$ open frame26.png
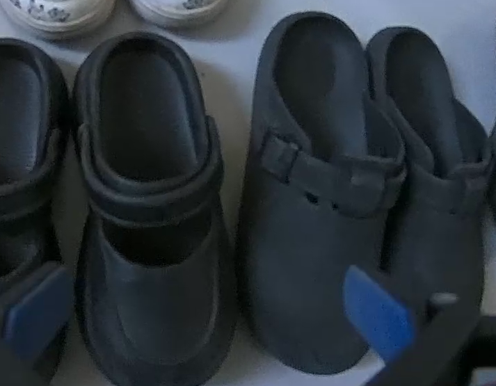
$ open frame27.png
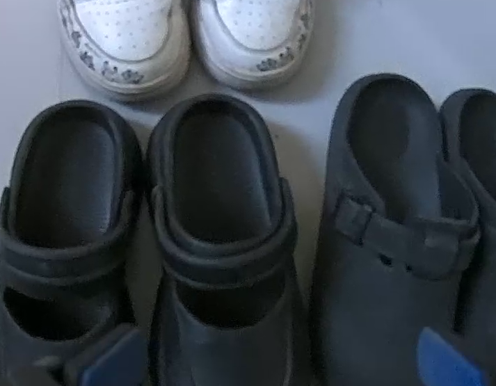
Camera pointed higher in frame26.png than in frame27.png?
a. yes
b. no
b

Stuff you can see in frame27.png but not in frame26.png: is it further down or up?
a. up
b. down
a

